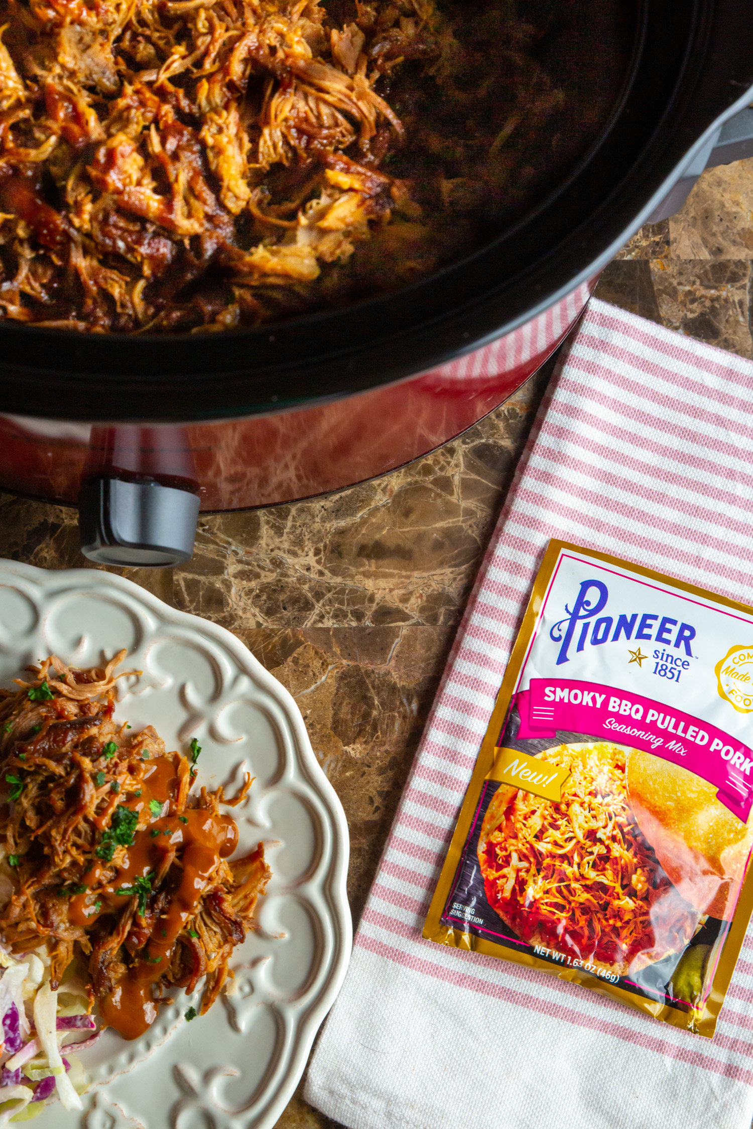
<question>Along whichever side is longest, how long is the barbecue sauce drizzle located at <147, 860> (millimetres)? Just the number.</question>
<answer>102</answer>
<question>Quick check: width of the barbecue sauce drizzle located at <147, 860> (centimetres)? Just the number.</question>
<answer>4.2</answer>
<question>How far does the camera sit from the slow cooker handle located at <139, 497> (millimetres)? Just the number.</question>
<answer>340</answer>
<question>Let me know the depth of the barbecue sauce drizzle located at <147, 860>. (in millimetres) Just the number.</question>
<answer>427</answer>
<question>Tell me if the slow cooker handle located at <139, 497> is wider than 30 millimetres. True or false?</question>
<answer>true</answer>
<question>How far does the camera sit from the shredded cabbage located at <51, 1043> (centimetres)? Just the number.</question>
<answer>41.9</answer>
